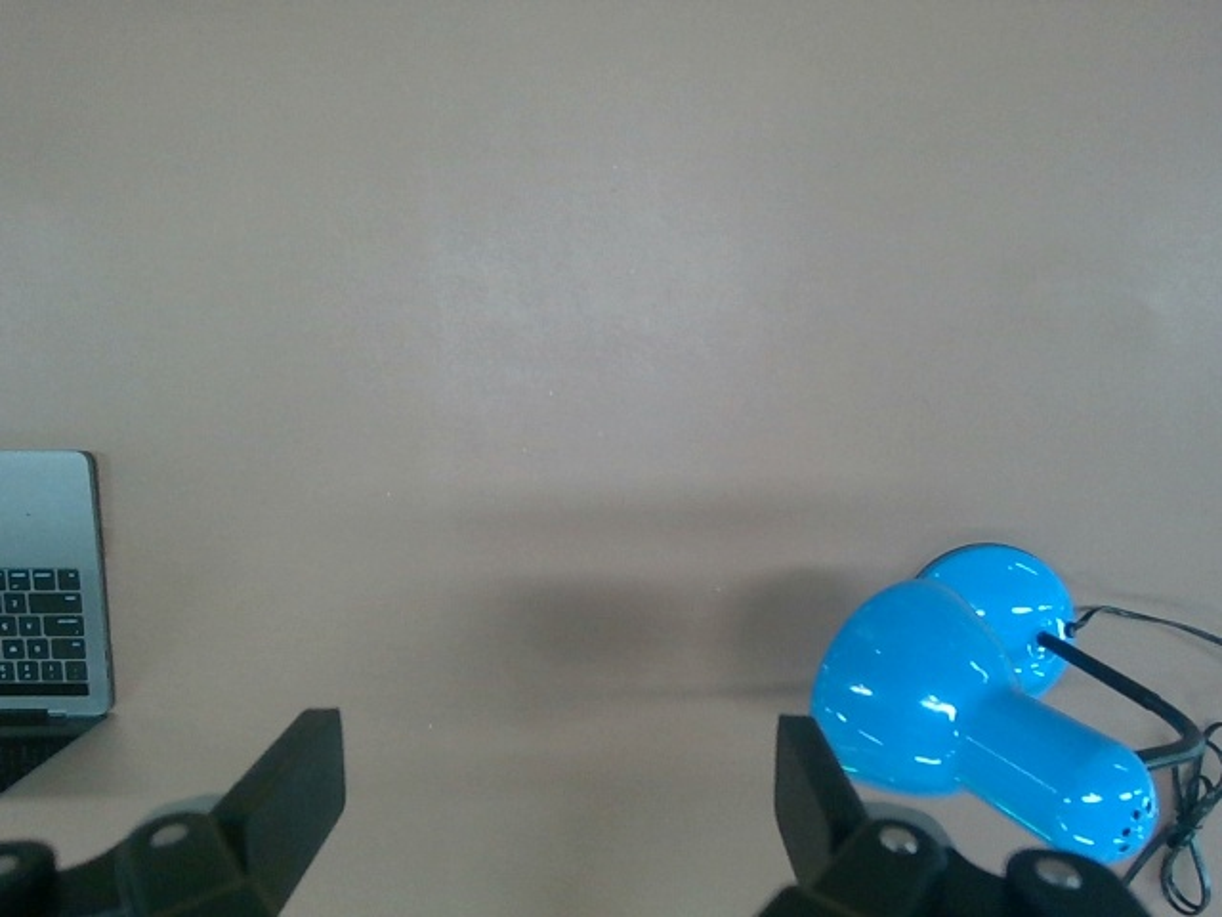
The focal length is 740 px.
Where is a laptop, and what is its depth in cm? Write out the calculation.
Position in the image: (58, 686)
Endpoints: (56, 451), (56, 751)
Span in the image = 751 - 451 = 300 px
Physical span ≈ 22.7 cm
Distance from the camera = focal length * physical span / span in the image = 740 * 22.7 / 300 = 56.0 cm
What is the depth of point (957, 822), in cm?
61.2
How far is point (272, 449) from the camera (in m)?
0.570
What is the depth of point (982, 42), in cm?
54.4
